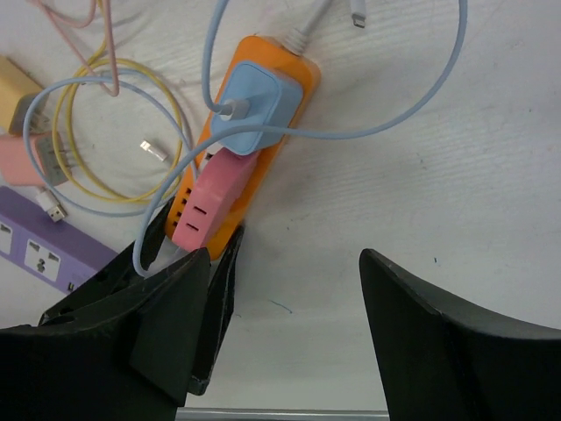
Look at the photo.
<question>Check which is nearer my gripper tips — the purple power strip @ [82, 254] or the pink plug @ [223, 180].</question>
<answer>Looks like the pink plug.</answer>
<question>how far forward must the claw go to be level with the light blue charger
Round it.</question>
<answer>Around 7 centimetres to go.</answer>
